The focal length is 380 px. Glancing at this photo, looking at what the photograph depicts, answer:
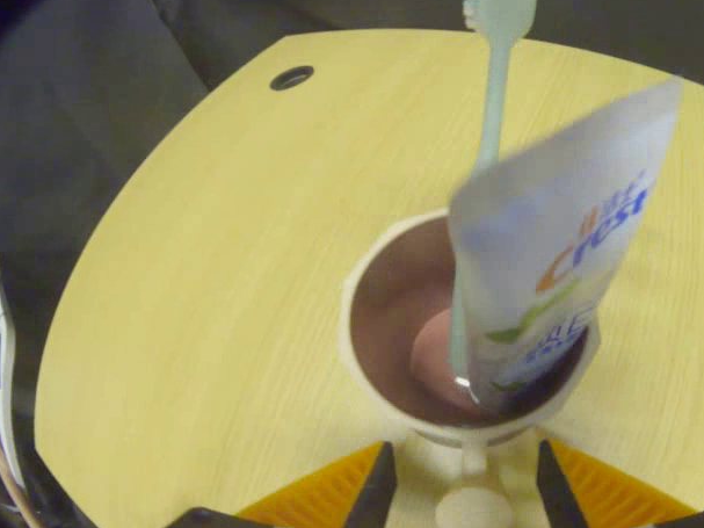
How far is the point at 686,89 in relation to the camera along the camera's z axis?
220 millimetres

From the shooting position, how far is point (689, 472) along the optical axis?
0.338 feet

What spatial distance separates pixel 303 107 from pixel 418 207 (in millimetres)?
185

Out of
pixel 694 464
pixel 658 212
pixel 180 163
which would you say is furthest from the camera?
pixel 180 163

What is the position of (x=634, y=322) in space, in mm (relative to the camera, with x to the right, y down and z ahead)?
(150, 35, 154)

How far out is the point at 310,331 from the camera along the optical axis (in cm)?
21.5

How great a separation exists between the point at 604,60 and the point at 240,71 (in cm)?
44.3

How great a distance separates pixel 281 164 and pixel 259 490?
26.4 cm

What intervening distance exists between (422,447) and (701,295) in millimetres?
192

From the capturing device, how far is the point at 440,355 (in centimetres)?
17.4

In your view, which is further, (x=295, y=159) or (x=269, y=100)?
(x=269, y=100)

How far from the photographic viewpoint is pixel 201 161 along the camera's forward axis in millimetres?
334

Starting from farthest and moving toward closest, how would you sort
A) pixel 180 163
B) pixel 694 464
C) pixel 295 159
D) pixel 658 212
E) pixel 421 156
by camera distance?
pixel 180 163, pixel 295 159, pixel 421 156, pixel 658 212, pixel 694 464

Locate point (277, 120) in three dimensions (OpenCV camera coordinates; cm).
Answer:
(-8.0, -15.3, 32.7)

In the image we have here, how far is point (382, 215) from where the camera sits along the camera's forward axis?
23.7 cm

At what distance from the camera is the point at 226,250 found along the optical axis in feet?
0.876

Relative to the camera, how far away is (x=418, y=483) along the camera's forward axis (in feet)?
0.516

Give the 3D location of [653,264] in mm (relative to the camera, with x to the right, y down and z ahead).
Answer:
(173, -3, 164)

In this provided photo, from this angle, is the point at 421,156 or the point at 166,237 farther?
the point at 166,237

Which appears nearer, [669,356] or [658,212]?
[669,356]

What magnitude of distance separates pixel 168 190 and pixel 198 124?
0.106 m

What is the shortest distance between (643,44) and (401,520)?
1.648 feet

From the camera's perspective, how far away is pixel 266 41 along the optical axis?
0.501 meters
